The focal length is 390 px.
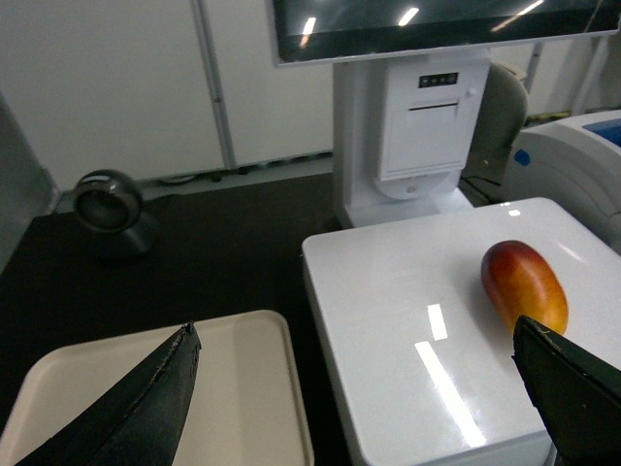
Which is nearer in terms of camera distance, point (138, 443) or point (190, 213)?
point (138, 443)

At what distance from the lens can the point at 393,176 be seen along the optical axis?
0.507 m

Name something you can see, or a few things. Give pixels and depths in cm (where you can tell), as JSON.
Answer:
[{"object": "mango", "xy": [524, 283], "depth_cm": 35.2}, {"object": "scale", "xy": [408, 321]}]

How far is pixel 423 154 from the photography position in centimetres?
49.9

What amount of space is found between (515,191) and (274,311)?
1.406ft

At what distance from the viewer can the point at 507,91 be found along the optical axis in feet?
2.867

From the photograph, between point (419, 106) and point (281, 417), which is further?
point (419, 106)

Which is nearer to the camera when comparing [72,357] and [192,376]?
[192,376]

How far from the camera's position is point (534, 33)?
40.8cm

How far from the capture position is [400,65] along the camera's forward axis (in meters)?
0.421

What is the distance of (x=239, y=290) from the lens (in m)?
0.541

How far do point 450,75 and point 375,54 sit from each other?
0.362 ft

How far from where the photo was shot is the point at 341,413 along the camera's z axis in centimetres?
35.5

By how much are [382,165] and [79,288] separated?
1.506ft

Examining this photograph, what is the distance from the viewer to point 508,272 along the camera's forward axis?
0.364 m

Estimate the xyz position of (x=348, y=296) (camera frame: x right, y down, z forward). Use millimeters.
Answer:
(30, 58, 414)

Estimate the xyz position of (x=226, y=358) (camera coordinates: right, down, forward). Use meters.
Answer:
(-0.109, 0.138, 0.458)

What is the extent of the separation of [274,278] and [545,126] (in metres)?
0.447
